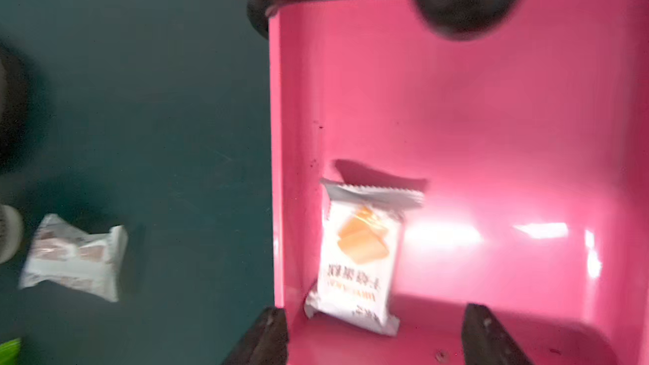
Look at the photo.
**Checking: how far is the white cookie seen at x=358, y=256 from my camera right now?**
Approximately 18.0 centimetres.

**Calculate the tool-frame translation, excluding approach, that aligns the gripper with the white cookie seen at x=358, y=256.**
Left: 0.4 centimetres, down: 4.5 centimetres.

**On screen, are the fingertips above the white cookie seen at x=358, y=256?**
No.

